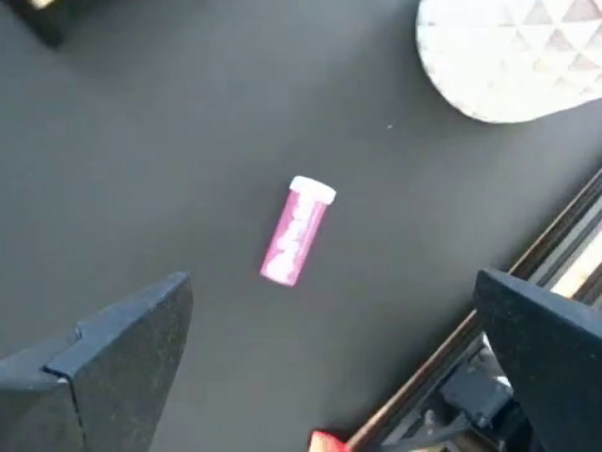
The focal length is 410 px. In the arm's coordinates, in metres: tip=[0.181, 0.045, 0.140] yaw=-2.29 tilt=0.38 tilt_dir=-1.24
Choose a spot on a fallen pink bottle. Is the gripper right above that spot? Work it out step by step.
Fallen pink bottle: at (296, 231)
Going straight down, the gripper lands at: (277, 249)
Offset right in the picture ≈ 0.011 m
Offset up in the picture ≈ 0.010 m
Picture right, in the arm's axes = (cos(yaw), sin(yaw)) = (cos(-2.29), sin(-2.29)) = (-0.659, -0.752)
Picture up, in the arm's axes = (-sin(yaw), cos(yaw)) = (0.752, -0.659)
Move = offset right × picture right + offset up × picture up = 0.011 × (-0.659, -0.752) + 0.010 × (0.752, -0.659) = (0.000, -0.015) m
New position = tip + move = (0.181, 0.045) + (0.000, -0.015) = (0.181, 0.030) m
Distance to move = √(0.000² + (-0.015)²) = 0.015 m
Lined up (within 0.02 m)? 0.015 < 0.02, so yes
